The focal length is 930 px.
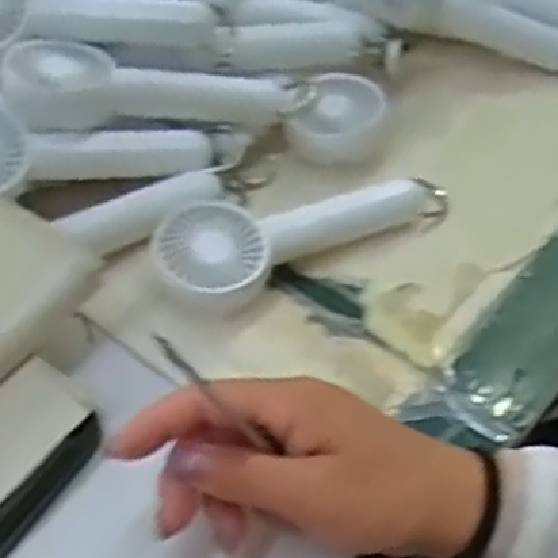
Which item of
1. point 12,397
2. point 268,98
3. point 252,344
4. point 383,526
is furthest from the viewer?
point 268,98

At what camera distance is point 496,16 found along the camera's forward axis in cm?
57.7

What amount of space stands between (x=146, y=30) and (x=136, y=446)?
24.2 centimetres

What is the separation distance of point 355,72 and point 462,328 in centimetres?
17.3

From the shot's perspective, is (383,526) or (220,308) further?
(220,308)

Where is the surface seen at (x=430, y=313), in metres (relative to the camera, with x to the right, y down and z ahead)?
(0.077, 0.018, 0.470)

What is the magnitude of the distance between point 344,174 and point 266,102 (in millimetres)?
61

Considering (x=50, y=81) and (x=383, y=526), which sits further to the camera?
(x=50, y=81)

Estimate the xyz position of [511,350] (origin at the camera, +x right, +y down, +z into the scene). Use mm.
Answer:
(115, 35, 453)

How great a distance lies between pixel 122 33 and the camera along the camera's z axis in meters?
0.505

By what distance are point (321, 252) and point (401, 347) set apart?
0.069 metres

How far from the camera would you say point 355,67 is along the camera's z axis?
1.787 ft

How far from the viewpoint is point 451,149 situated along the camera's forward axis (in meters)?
0.540

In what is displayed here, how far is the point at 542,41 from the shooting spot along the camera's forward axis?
583 millimetres

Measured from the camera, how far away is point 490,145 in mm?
546

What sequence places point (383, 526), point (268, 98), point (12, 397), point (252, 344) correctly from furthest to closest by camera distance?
point (268, 98) → point (252, 344) → point (12, 397) → point (383, 526)

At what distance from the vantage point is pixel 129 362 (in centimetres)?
46.0

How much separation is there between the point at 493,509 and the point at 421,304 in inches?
5.61

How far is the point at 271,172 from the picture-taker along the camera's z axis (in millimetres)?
526

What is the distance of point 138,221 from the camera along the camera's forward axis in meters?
0.493

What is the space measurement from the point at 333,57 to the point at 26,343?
25.3 centimetres

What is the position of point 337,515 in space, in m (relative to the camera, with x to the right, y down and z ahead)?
(0.022, 0.089, 0.348)

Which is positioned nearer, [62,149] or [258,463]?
[258,463]
